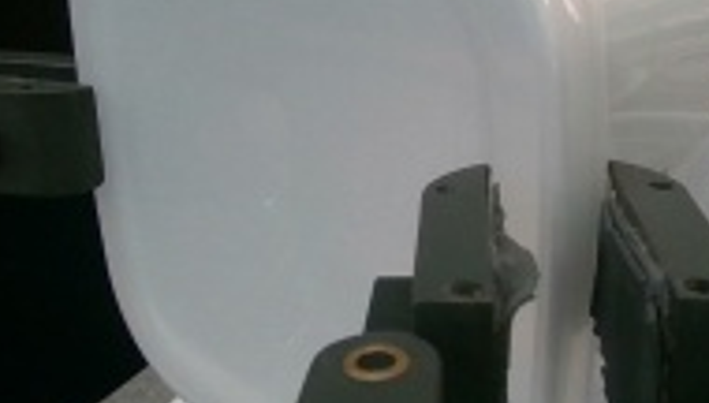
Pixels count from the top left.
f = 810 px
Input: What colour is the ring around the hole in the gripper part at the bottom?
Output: Brassy gold
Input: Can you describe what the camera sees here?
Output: A pale, translucent plastic container or lid with rounded corners fills most of the view. Dark gripper jaws reach in from the bottom, on either side of its right edge. The left side of the picture is mostly black, and a pale, see-through surface shows at the far right.
Input: How far does the camera sit from the tub @ (285, 147)? Reply in plain English.
Output: Depth: 16.4 cm.
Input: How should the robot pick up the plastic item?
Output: Pinch its rim gently so it doesn't bend.
Input: From this vantage point, how far off is pixel (16, 319)? Reply in plain English.
Output: I'd say 113.5 cm.
